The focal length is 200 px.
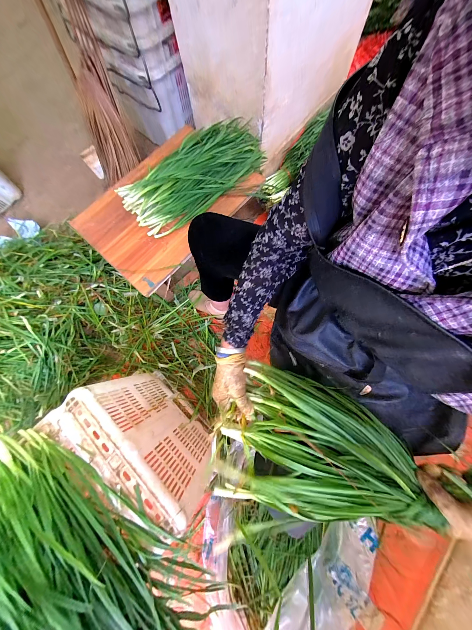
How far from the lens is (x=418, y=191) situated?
0.391 feet

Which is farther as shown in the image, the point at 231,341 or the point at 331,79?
the point at 331,79

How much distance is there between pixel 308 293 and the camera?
39.1cm

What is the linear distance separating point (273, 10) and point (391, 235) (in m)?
0.684

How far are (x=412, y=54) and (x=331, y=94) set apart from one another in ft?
3.538

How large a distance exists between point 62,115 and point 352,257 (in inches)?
58.17

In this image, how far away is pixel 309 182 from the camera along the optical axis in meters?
0.243

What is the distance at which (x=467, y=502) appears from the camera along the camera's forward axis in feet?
0.924

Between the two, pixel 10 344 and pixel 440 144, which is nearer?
pixel 440 144

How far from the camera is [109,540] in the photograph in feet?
1.273

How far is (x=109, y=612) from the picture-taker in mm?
331

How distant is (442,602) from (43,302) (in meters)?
1.418

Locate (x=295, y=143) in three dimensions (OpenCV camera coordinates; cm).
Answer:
(24.9, -71.7, 85.3)

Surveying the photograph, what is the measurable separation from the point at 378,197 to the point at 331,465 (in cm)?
36.8

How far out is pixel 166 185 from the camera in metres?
0.573

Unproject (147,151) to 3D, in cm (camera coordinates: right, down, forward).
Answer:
(-38.2, -70.6, 88.1)

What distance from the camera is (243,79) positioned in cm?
59.0

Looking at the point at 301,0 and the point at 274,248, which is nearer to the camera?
the point at 274,248

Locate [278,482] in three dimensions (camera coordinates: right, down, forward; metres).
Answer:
(0.068, 0.267, 0.326)

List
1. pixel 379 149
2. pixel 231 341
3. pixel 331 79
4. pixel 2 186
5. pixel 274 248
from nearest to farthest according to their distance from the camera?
pixel 379 149 → pixel 274 248 → pixel 231 341 → pixel 331 79 → pixel 2 186

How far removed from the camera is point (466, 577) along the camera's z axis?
501mm

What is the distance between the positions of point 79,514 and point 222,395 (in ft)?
1.163

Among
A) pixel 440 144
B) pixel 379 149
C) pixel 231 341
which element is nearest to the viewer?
pixel 440 144
